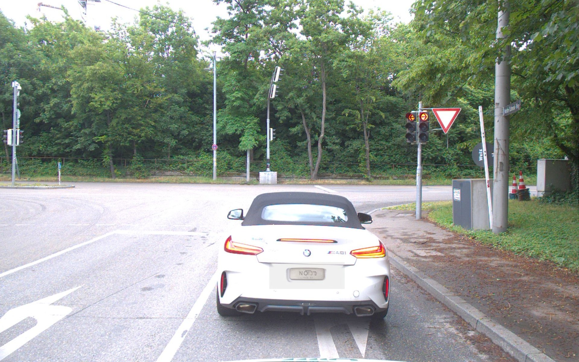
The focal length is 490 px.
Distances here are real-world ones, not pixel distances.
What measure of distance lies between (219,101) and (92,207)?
27.5 m

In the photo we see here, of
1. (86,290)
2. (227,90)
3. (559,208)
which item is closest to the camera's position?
(86,290)

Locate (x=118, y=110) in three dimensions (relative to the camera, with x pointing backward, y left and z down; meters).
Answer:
(-38.69, 13.99, -5.11)

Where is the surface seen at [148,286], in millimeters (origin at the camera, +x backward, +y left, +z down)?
(-6624, 1981, 1404)

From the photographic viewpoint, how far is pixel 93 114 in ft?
124

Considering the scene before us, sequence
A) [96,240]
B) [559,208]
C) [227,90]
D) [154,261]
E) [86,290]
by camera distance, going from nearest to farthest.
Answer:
[86,290]
[154,261]
[96,240]
[559,208]
[227,90]

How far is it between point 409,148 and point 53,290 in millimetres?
37884

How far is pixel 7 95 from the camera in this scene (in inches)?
1477

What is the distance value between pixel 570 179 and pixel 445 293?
16372 mm

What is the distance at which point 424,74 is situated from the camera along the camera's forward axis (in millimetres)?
16555

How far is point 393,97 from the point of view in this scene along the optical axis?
43692mm

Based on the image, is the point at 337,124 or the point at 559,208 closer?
the point at 559,208

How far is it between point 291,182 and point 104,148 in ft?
51.9

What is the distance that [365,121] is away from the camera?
1575 inches

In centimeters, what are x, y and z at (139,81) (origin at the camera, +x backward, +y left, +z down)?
(-3835, 1222, -725)

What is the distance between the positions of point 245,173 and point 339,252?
3637 cm

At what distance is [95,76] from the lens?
37055 mm

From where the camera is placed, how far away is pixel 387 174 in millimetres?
41192

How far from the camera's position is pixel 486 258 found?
862 cm

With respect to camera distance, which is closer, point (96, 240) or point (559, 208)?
point (96, 240)

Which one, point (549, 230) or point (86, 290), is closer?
point (86, 290)

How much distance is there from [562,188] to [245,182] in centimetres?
2428

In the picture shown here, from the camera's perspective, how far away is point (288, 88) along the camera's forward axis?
40.7 meters
